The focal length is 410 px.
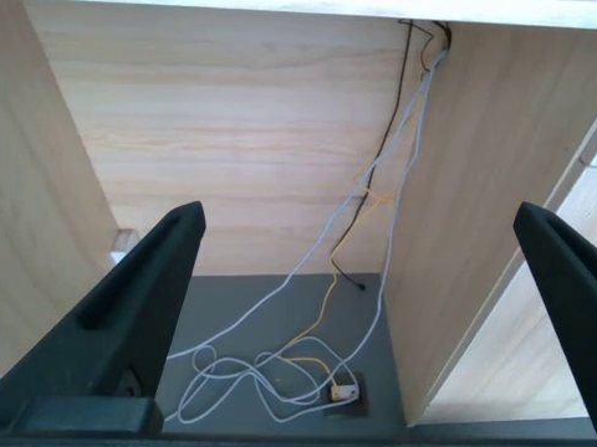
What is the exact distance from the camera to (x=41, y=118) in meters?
0.85

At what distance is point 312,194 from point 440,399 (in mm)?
563

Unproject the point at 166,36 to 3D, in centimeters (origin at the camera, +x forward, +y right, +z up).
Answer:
(82.6, -24.4, 34.9)

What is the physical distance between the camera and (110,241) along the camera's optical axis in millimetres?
1104

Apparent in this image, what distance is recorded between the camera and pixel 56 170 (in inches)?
34.96

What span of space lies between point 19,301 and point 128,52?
1.629 feet

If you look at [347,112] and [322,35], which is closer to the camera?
[322,35]

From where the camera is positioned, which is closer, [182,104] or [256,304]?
[182,104]

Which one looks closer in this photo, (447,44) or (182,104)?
(447,44)

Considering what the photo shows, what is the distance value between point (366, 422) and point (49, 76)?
103.3 cm

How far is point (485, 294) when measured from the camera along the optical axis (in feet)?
2.01

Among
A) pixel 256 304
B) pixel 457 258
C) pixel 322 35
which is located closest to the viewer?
pixel 457 258

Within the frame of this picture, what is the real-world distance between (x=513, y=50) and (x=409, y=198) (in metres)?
0.48

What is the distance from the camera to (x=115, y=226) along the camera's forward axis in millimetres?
1140

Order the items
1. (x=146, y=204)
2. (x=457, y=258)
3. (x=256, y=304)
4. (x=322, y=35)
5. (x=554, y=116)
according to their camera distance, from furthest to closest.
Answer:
(x=256, y=304)
(x=146, y=204)
(x=322, y=35)
(x=457, y=258)
(x=554, y=116)

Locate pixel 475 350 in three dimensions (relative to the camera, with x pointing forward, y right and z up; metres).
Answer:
(0.683, 0.300, -0.216)

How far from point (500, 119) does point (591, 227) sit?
0.21 m

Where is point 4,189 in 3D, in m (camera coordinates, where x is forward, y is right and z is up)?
(0.745, -0.480, 0.055)

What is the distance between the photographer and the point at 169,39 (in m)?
0.83

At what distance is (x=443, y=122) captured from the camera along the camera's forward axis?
0.79 meters

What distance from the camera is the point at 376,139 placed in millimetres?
969

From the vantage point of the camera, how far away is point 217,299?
1.26m

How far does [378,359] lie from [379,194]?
1.484 feet
